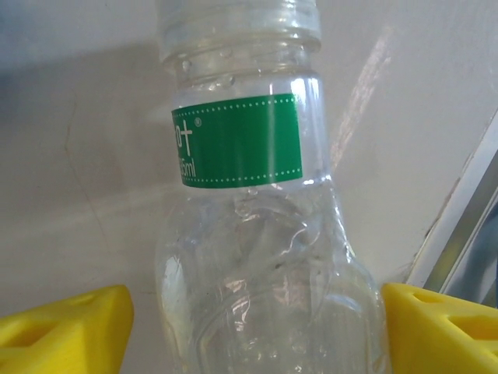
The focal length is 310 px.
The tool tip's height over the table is three centimetres.
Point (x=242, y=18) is four centimetres above the table.
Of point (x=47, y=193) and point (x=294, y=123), point (x=294, y=123) is higher.
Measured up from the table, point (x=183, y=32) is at four centimetres.
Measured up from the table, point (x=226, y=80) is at four centimetres.
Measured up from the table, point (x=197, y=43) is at four centimetres.
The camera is eleven centimetres above the table.
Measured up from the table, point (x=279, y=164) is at five centimetres.
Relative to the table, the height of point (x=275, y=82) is four centimetres.
